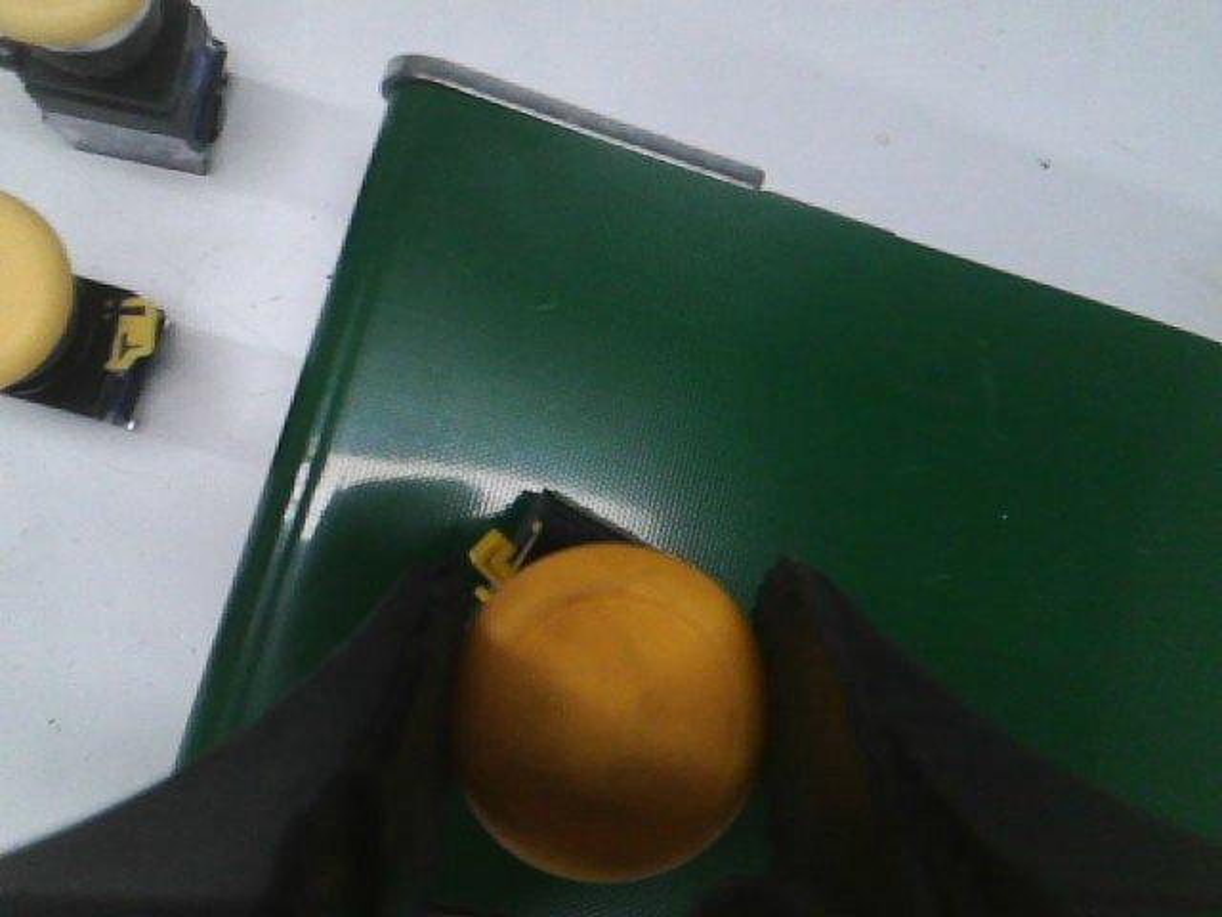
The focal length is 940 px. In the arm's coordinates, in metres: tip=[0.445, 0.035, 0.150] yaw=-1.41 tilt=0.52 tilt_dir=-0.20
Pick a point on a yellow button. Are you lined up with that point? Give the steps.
Yellow button: at (608, 698)
Going straight down, the gripper lands at: (609, 687)
Error right in the picture ~ -0.003 m
Error up in the picture ~ 0.000 m
Picture right, in the arm's axes = (cos(yaw), sin(yaw)) = (cos(-1.41), sin(-1.41)) = (0.160, -0.987)
Picture up, in the arm's axes = (-sin(yaw), cos(yaw)) = (0.987, 0.160)
Move = error right * picture right + error up * picture up = -0.003 * (0.160, -0.987) + 0.000 * (0.987, 0.160) = (0.000, 0.003) m
New position = tip + move = (0.445, 0.035) + (0.000, 0.003) = (0.445, 0.038) m
Length of the move = sqrt(0.000**2 + 0.003**2) = 0.003 m
Lined up (within 0.02 m)? 0.003 < 0.02, so yes
